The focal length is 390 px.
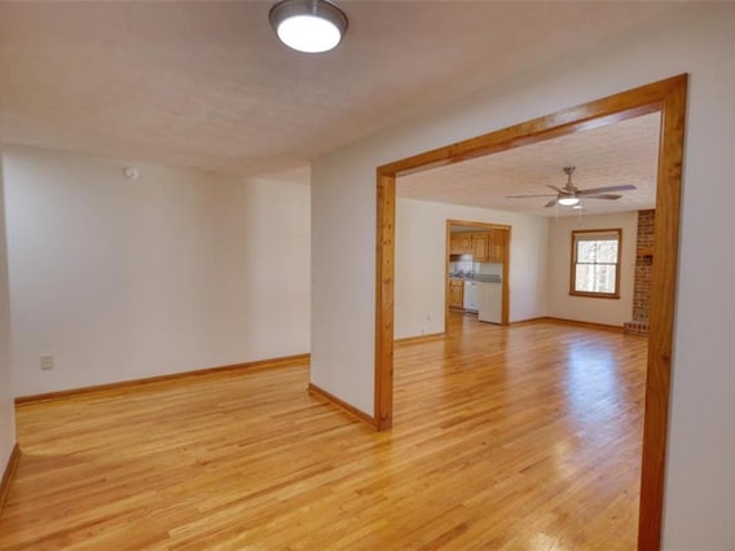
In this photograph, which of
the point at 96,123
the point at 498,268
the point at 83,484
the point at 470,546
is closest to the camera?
the point at 470,546

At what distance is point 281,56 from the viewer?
75.0 inches

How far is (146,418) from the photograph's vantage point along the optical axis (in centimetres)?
338

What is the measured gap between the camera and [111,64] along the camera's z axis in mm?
2000

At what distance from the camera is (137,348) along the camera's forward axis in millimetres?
4201

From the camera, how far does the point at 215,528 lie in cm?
202

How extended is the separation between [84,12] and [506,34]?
5.79 feet

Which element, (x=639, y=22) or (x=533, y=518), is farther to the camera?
(x=533, y=518)

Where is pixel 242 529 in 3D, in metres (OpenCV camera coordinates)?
(-0.64, 1.31, 2.01)

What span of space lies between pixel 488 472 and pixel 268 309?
11.1 ft

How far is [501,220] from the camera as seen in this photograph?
7.91m

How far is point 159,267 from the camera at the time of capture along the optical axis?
4301 mm

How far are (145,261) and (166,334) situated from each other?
0.83 metres

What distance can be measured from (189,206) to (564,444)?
437cm

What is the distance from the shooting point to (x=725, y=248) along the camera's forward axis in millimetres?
1377

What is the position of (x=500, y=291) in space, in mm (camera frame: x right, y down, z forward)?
(2813, 340, 8199)

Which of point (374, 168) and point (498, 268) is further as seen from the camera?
point (498, 268)

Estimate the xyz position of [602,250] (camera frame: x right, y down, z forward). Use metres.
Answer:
(4.88, -0.53, 8.01)

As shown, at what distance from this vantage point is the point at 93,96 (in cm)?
241

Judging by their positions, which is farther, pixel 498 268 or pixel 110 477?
pixel 498 268

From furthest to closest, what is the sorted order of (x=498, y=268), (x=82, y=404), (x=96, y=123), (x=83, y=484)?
(x=498, y=268) → (x=82, y=404) → (x=96, y=123) → (x=83, y=484)

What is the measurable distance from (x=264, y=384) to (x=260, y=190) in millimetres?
2375

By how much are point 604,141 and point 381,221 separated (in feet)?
6.55
